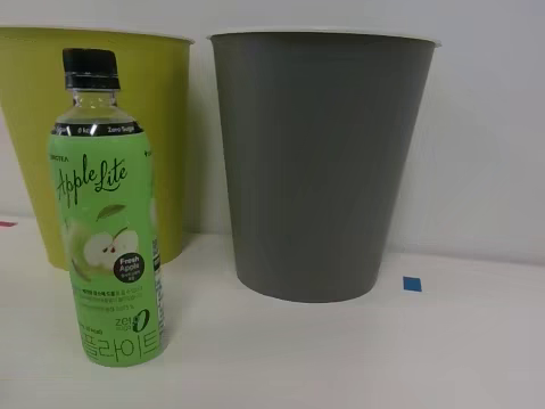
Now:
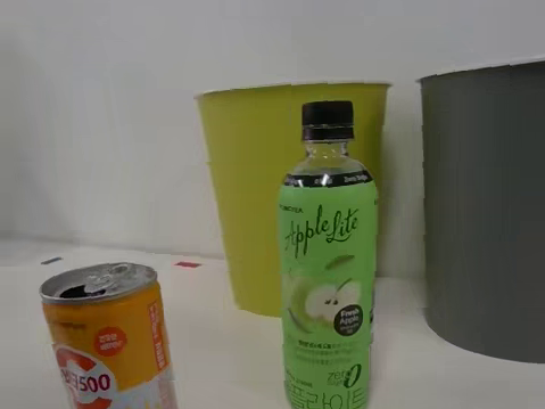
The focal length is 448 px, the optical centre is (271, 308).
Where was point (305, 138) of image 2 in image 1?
[68, 86]
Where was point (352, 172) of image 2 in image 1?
[118, 123]
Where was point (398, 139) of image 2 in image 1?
[210, 98]
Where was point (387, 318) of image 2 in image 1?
[200, 271]
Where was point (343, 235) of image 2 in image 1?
[111, 184]
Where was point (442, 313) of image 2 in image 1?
[244, 264]
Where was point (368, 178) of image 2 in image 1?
[135, 129]
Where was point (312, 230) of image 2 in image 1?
[80, 179]
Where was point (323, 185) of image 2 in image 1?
[91, 134]
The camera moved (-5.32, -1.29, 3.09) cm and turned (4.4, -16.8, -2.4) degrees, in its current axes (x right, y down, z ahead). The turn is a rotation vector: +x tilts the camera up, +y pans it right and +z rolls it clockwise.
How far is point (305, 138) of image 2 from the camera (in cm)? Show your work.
Same point in image 1: (68, 86)
Lens distortion: small
Without the rotation = (68, 86) rotated by (-4.4, 16.8, 2.4) degrees = (223, 138)
Shift in x = 223 - 305 = -82 px
Pixels from centre = 223 - 271 = -48 px
Depth = (focal length * move right - pixels from centre * move ahead) / shift = (448 * (-5.32) - (-48) * 3.09) / (-82) = (-2383.36 - (-148.32)) / (-82) = -2235.04 / (-82) = 27.3 cm
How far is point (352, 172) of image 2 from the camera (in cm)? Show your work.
Same point in image 1: (118, 123)
Lens distortion: small
Without the rotation = (118, 123) rotated by (-4.4, 16.8, 2.4) degrees = (264, 167)
Shift in x = 264 - 352 = -88 px
Pixels from centre = 264 - 271 = -7 px
Depth = (focal length * move right - pixels from centre * move ahead) / shift = (448 * (-5.32) - (-7) * 3.09) / (-88) = (-2383.36 - (-21.63)) / (-88) = -2361.73 / (-88) = 26.8 cm
